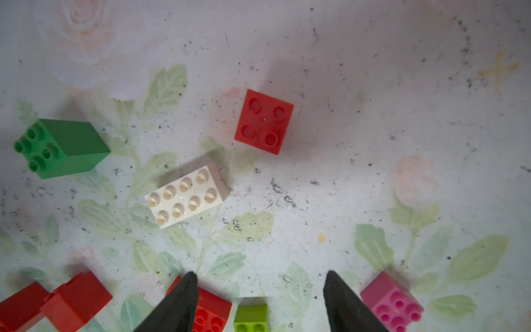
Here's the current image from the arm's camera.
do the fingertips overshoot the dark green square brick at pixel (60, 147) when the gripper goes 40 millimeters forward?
no
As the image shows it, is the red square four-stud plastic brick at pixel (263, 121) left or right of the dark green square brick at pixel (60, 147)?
right
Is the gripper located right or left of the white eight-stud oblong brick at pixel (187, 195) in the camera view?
right
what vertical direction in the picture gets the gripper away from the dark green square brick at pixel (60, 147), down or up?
down
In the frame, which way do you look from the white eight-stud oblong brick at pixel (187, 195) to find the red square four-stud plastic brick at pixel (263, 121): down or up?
up
